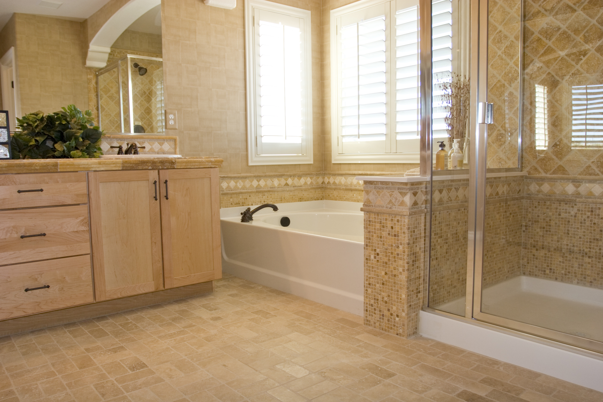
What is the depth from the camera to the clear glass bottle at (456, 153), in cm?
210.0
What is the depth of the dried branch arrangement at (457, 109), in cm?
208.0
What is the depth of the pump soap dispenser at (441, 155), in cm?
215.6
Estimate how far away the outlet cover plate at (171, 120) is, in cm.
332.2
